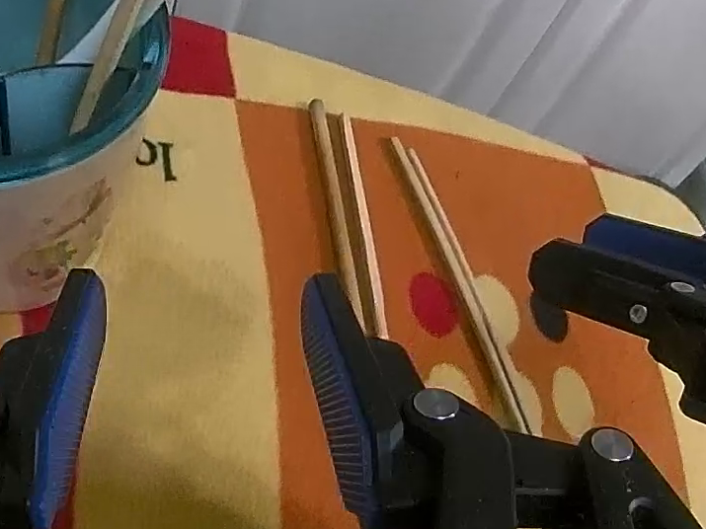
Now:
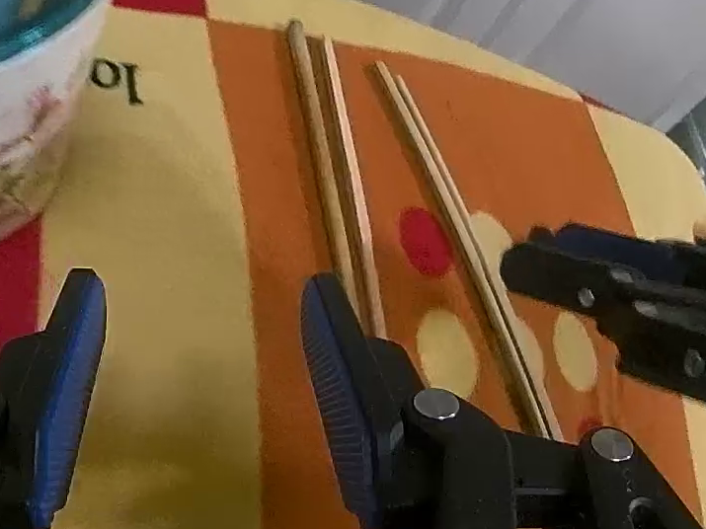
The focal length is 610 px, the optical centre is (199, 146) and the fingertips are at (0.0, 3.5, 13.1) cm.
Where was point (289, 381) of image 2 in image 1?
[305, 428]
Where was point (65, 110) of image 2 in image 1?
[113, 192]
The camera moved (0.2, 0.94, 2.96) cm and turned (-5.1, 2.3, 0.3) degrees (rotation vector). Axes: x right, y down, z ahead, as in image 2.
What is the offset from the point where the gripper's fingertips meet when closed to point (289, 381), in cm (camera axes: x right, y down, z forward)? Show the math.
Match in image 1: (305, 428)
Lens distortion: too large to triangulate
Depth by eye ≈ 21.5 cm
Right of the camera ≈ 3.4 cm
Down from the camera ≈ 8.8 cm
Offset = (right, down, depth) − fingertips = (3.4, 8.8, 21.5) − (0.0, 3.5, 13.1) = (3.4, 5.3, 8.4) cm
Between the fingers? no
